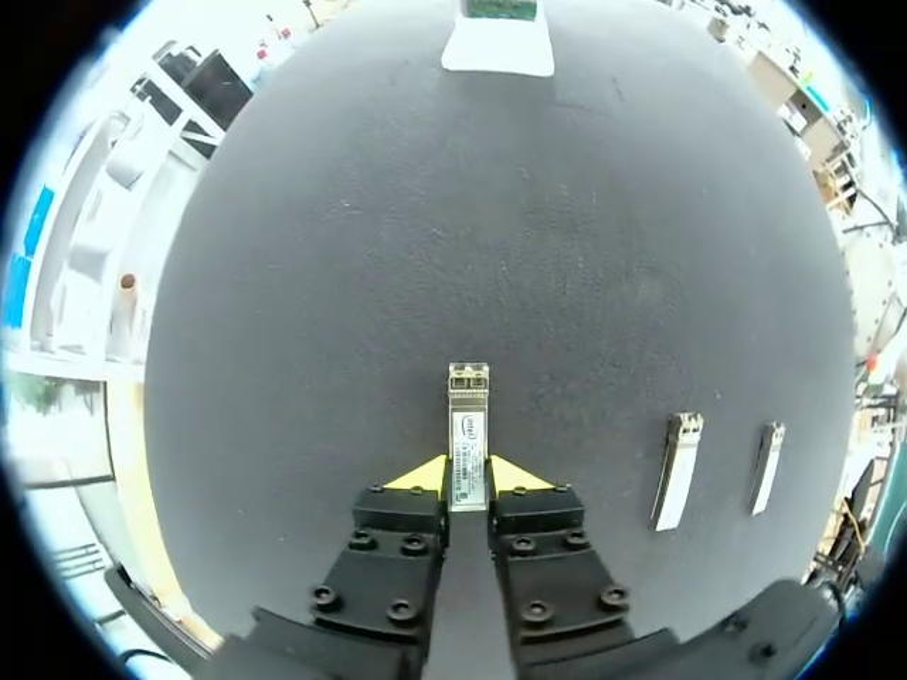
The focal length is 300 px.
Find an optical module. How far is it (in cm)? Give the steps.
Pixel: (468, 441)
Edge pixels: (449, 437), (486, 437)
Size in pixels = 486 - 449 = 37 px
Physical size ≈ 1.4 cm
Distance = focal length × physical size / size in pixels = 300 × 1.4 / 37 = 11.4 cm
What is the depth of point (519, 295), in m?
0.119
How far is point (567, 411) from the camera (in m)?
0.111
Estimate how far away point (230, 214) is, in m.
0.139
